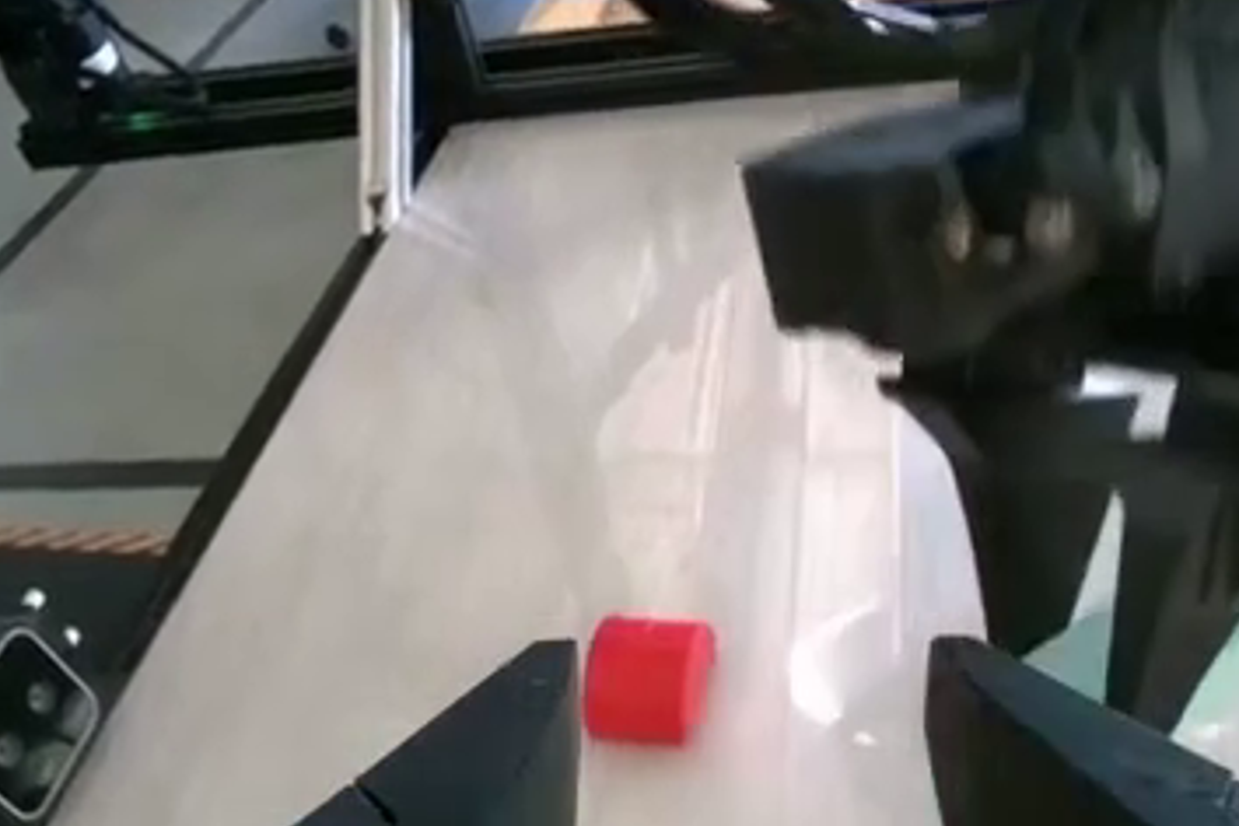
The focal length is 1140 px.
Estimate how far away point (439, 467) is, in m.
0.42
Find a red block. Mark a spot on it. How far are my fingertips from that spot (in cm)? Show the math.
Where the fingertips would meet: pixel (783, 702), depth ≈ 10.9 cm
Red block: pixel (652, 656), depth ≈ 30.9 cm
Forward = object depth − fingertip depth = 30.9 − 10.9 = 20.0 cm
Right of the fingertips ≈ -1.6 cm
Down from the fingertips ≈ 2.1 cm
Straight-line distance = √(forward² + right² + down²) = √(20.0² + (-1.6)² + 2.1²) = 20.2 cm
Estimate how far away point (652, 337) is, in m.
0.46
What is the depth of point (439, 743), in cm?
8.1
